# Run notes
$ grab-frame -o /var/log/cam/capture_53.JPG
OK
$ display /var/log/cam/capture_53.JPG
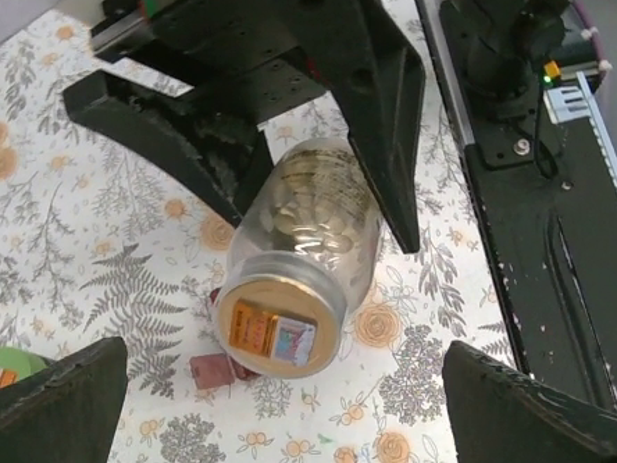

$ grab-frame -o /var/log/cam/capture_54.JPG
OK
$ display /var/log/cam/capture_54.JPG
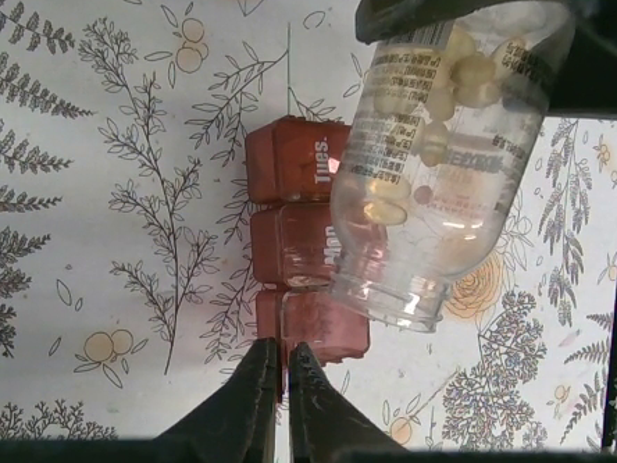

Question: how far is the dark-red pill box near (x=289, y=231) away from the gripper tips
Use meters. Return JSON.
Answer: {"estimate_m": 0.046}

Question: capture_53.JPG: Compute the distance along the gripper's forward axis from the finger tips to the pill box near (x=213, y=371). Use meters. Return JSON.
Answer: {"estimate_m": 0.152}

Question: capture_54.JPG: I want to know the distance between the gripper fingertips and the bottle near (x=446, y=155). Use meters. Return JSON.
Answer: {"estimate_m": 0.068}

